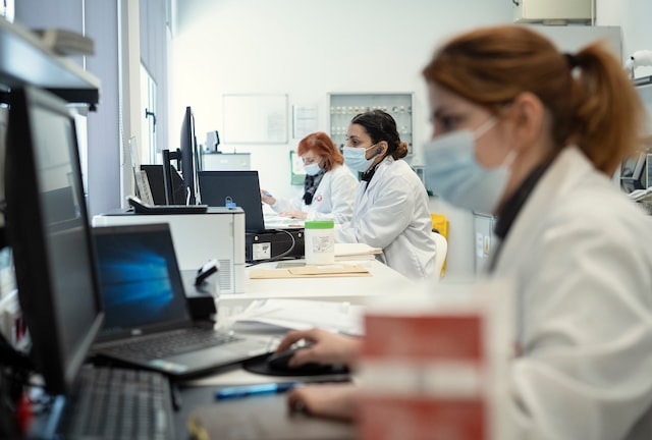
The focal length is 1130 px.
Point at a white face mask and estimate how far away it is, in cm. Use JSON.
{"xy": [465, 171], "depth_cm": 161.2}
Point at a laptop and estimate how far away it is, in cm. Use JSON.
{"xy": [157, 309], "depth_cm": 188.0}
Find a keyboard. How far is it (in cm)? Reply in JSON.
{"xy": [170, 343], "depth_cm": 180.2}
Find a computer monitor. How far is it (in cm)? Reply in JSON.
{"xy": [51, 236], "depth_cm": 137.9}
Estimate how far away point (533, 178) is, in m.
1.570
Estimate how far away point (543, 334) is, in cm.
139.7
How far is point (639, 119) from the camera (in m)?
1.645
